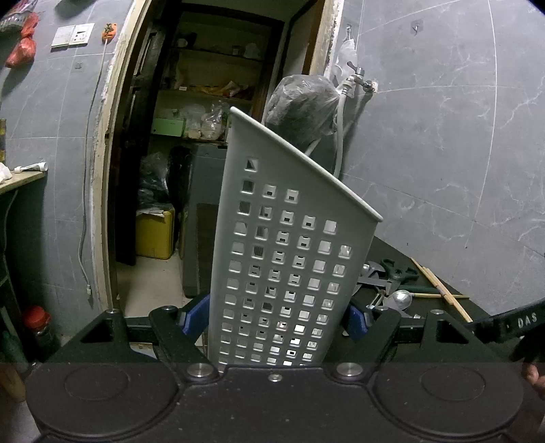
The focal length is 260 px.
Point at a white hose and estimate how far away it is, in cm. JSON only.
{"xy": [340, 112], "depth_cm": 75.8}
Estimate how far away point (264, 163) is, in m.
0.10
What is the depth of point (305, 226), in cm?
10.5
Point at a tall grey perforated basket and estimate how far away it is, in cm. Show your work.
Position in the image: (290, 252)
Opposite edges: (215, 235), (366, 254)
Size in the image = sqrt((366 - 215)**2 + (254 - 235)**2) = 152 px
Actual size ~ 6.7 cm
Distance from the camera = focal length * actual size / size in the image = 260 * 6.7 / 152 = 11.5 cm
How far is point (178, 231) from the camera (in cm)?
179.6
